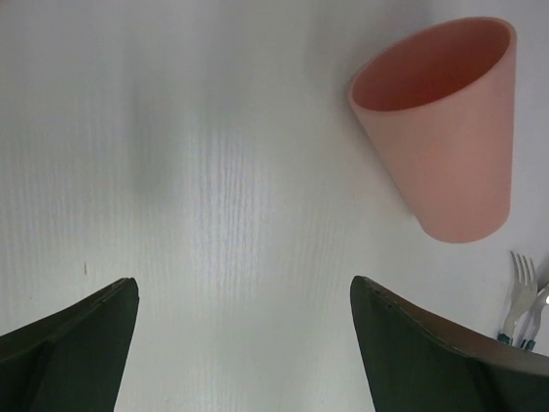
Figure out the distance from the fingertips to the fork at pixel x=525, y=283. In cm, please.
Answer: Right now, the fork at pixel x=525, y=283 is 40.7 cm from the gripper tips.
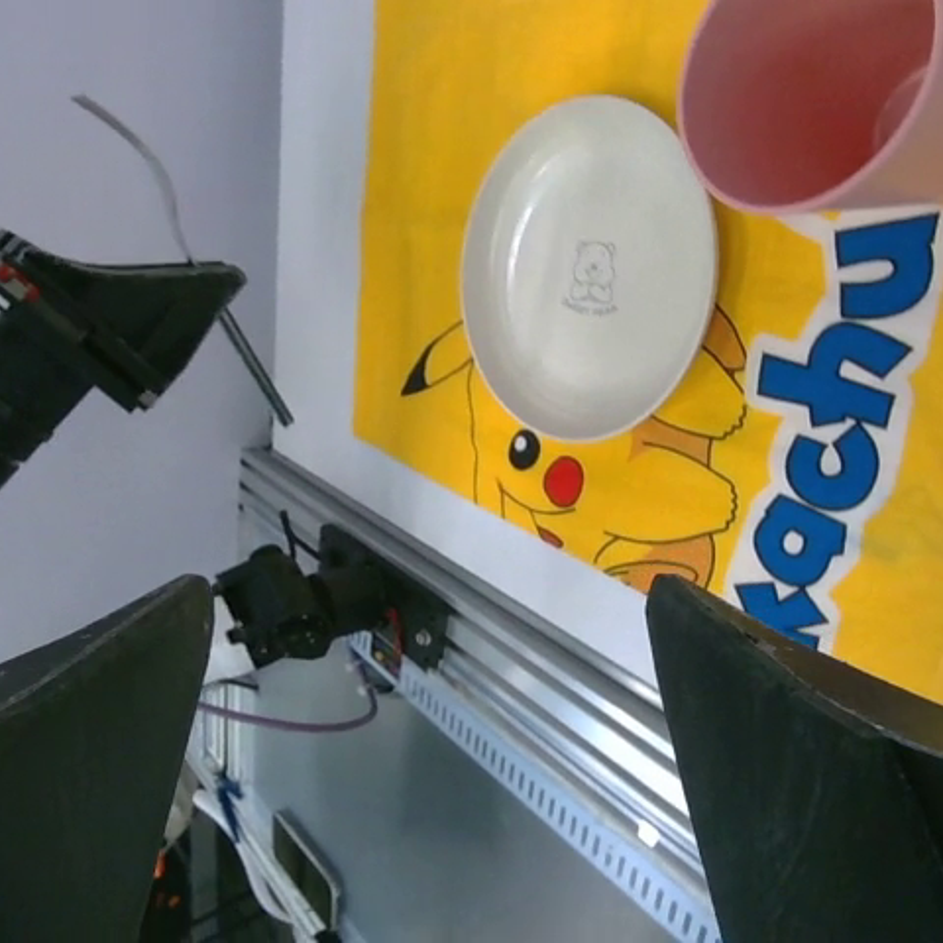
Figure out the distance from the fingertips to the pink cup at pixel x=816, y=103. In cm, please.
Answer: Right now, the pink cup at pixel x=816, y=103 is 27.7 cm from the gripper tips.
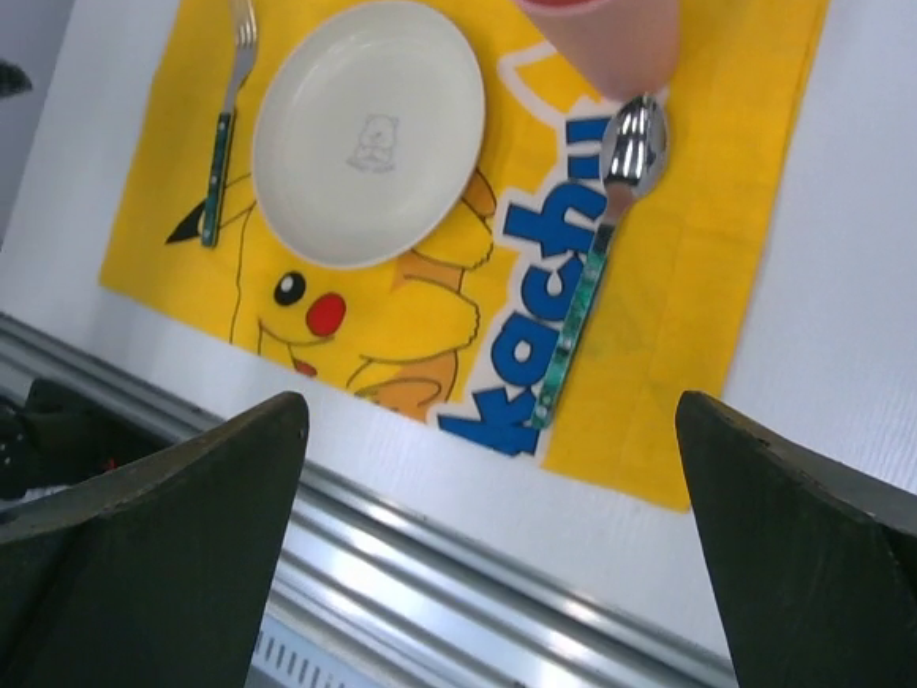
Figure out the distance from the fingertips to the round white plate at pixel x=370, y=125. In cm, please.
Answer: Right now, the round white plate at pixel x=370, y=125 is 36.9 cm from the gripper tips.
